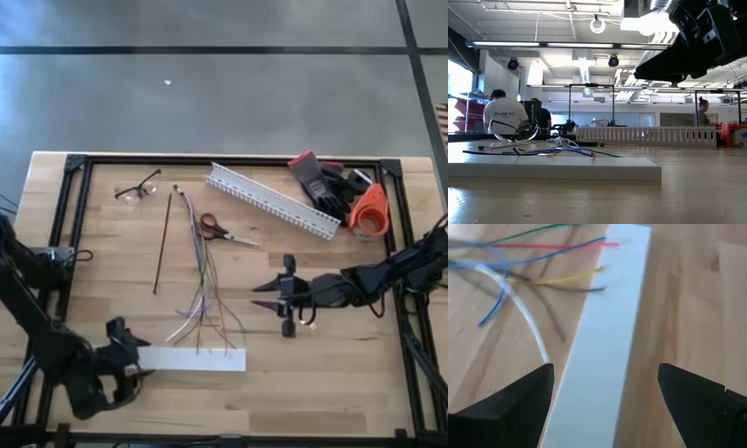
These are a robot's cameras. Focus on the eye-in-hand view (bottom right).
Within 0.7 cm, is the end effector aimed at the white cover strip at <604, 348>? (Y/N) -> N
Would the hand remain short of the white cover strip at <604, 348> following a 3 cm forward move along its axis? (Y/N) -> Y
